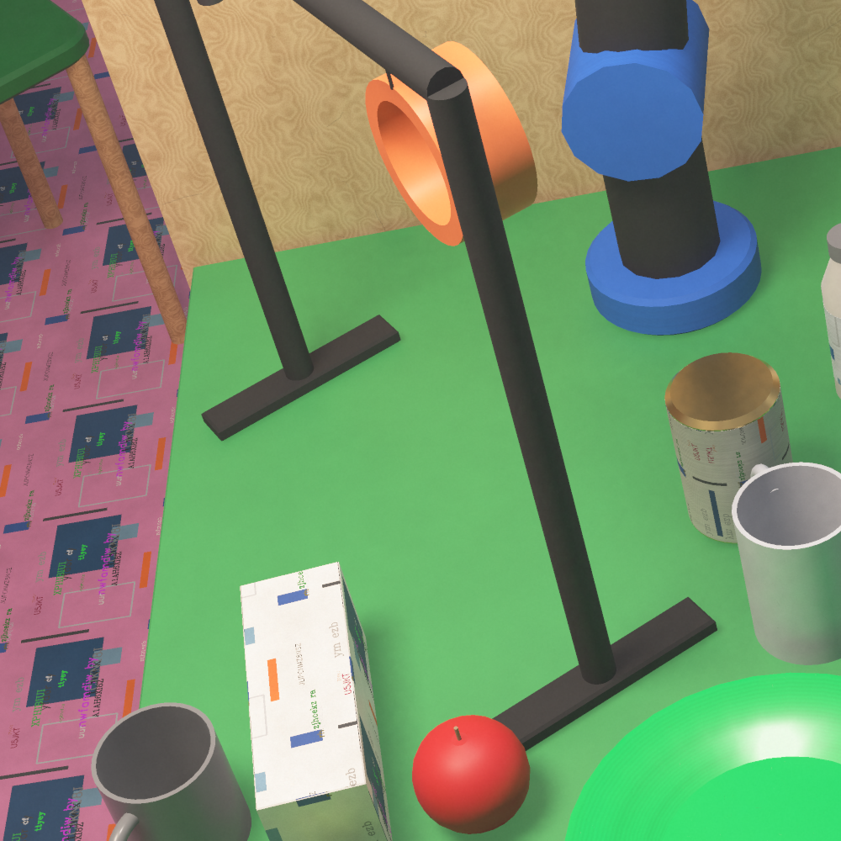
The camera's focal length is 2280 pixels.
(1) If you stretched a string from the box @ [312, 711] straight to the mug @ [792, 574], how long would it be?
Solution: 30 centimetres
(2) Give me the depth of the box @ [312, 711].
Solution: 138 centimetres
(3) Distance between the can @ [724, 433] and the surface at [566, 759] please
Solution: 23 centimetres
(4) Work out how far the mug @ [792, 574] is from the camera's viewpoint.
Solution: 136 centimetres
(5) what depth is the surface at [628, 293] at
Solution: 167 centimetres
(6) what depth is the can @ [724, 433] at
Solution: 143 centimetres
